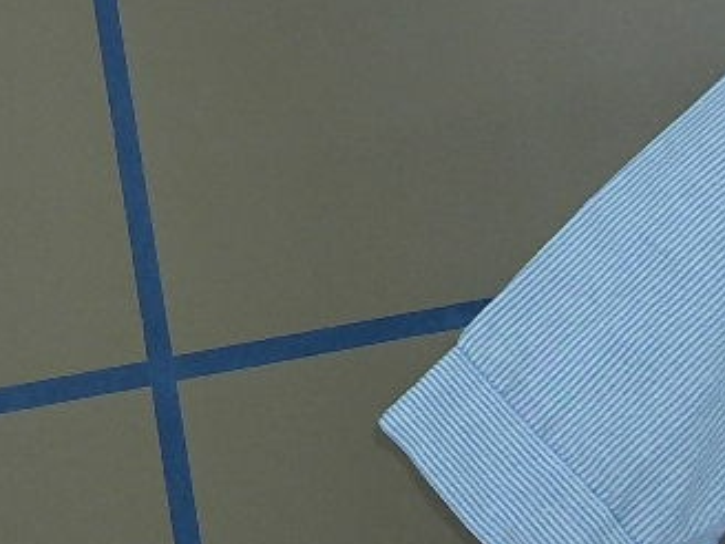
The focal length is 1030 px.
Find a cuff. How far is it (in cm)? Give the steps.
Position in the image: (494, 472)
Edges: (481, 539), (564, 463)
Size in pixels = √((564 - 481)² + (539 - 463)²) = 113 px
Real size ≈ 4.3 cm
Distance = focal length × real size / size in pixels = 1030 × 4.3 / 113 = 39.2 cm
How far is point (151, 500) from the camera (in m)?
0.394
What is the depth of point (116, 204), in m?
0.423
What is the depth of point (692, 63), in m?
0.447
